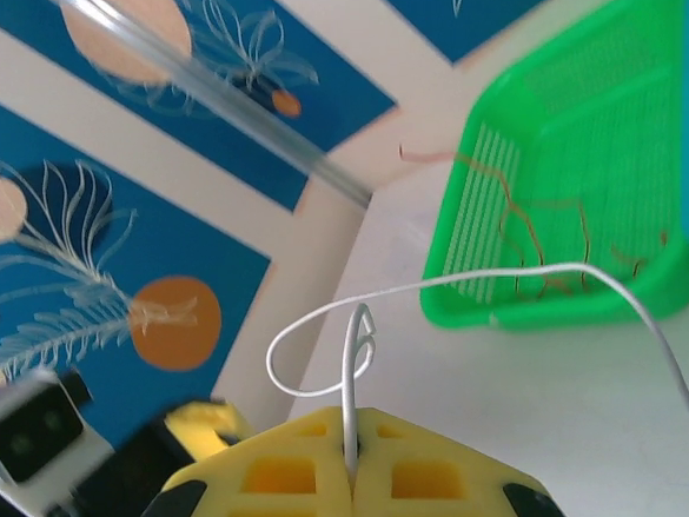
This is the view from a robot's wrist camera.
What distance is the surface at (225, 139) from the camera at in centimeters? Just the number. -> 90.2
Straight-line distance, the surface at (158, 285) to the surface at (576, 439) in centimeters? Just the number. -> 66.0
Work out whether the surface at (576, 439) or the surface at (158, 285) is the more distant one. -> surface at (158, 285)
